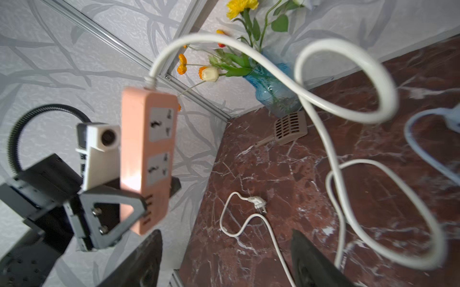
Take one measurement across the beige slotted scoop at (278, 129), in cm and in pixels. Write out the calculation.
Physical span ~ 8.2 cm
Edge pixels: (275, 121), (285, 144)
Apparent span = sqrt((285 - 275)**2 + (144 - 121)**2) = 25 px
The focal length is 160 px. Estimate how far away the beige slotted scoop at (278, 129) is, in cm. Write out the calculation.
Depth = focal length * physical span / apparent span = 160 * 8.2 / 25 = 52.5 cm
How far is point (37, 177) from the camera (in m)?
0.21
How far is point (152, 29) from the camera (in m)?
0.55
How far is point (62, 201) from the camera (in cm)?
22.3
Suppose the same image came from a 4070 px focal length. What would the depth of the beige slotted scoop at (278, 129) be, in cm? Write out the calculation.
Depth = focal length * physical span / apparent span = 4070 * 8.2 / 25 = 1335.0 cm
